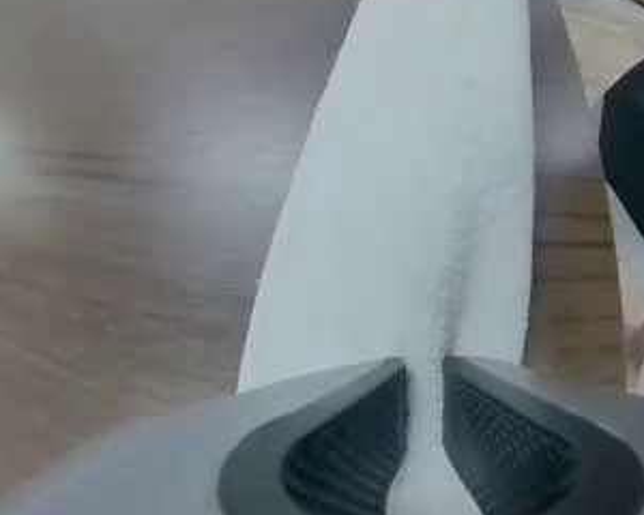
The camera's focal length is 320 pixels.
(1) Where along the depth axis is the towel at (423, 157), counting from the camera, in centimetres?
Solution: approx. 12.8 centimetres
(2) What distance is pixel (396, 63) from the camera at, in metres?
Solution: approx. 0.139 metres
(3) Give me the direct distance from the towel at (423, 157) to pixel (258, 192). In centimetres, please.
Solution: approx. 7.5 centimetres
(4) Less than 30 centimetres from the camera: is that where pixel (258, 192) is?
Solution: yes
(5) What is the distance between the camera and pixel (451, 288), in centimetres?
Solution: approx. 11.9 centimetres
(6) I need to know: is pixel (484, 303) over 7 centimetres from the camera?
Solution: yes
